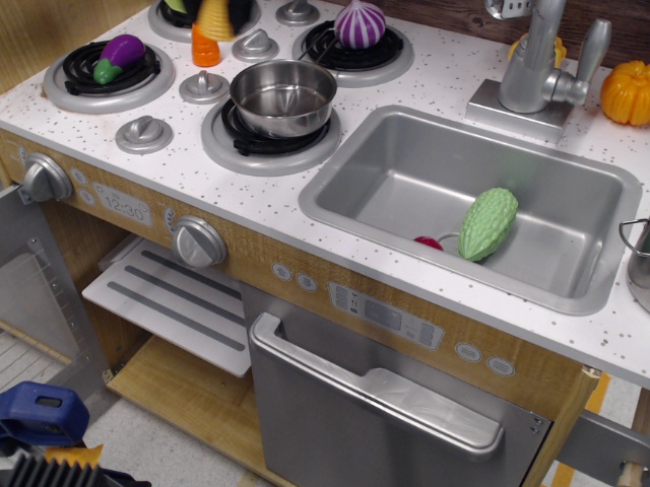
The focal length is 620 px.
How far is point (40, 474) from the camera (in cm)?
26.4
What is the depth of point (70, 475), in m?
0.264
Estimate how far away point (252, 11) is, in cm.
54.6
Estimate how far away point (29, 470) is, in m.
0.265
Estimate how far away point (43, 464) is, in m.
0.267
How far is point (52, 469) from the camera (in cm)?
26.6
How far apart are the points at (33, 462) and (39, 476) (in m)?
0.008
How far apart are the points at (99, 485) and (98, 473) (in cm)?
5.5
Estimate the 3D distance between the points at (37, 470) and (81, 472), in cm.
2.0
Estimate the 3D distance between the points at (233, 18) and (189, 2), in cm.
4.2
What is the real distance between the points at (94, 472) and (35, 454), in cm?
3.0
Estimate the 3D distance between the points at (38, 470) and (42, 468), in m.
0.002
